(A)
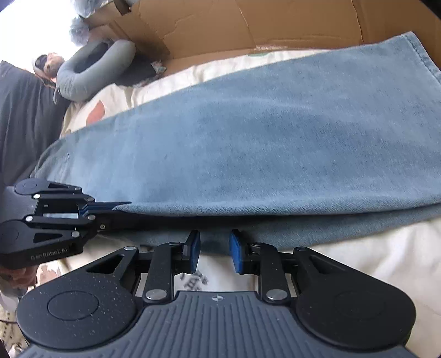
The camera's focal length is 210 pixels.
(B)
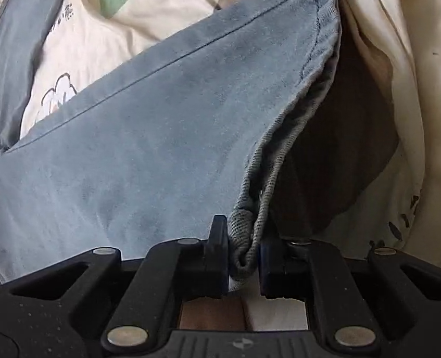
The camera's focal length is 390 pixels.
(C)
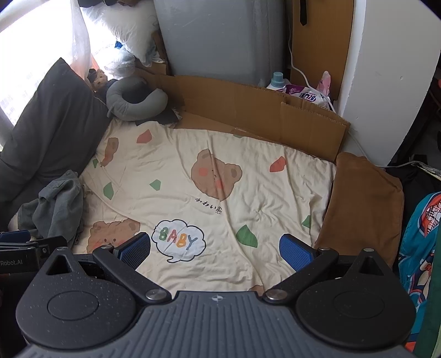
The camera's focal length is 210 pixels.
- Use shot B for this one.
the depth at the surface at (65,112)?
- ~47 cm
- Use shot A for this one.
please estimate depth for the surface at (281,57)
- ~25 cm
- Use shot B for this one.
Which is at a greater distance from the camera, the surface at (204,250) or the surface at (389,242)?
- The surface at (389,242)
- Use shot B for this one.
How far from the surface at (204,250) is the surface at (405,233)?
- ~15 cm
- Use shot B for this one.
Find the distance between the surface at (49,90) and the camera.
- ~54 cm
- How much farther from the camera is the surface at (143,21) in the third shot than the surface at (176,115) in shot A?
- 34 cm
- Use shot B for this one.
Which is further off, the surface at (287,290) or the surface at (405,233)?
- The surface at (405,233)
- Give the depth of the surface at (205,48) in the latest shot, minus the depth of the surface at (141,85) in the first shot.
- 21 cm
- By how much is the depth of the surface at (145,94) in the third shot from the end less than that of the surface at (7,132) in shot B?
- 26 cm
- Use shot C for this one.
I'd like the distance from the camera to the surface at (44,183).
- ~68 cm
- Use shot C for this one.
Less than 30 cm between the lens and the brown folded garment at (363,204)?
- Nope
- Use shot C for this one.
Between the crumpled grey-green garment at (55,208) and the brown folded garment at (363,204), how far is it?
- ~104 cm
